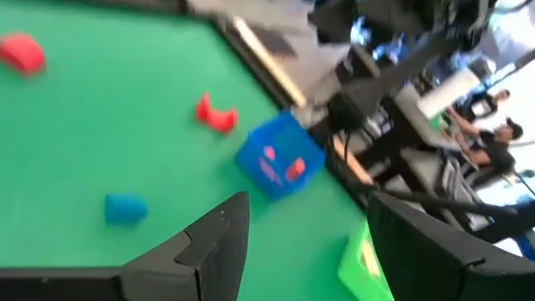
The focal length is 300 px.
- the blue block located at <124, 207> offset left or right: 0.156 m left
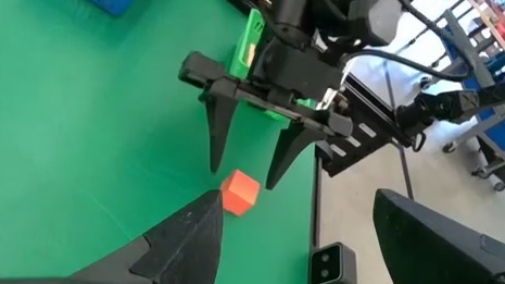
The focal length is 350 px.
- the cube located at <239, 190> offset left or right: 0.037 m left
